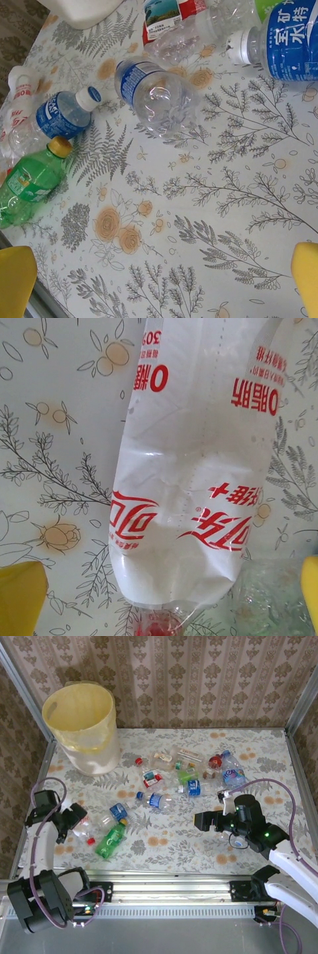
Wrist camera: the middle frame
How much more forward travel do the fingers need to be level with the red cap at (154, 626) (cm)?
4.1 centimetres
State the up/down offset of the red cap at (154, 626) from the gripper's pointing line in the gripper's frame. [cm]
Down: 9.1 centimetres
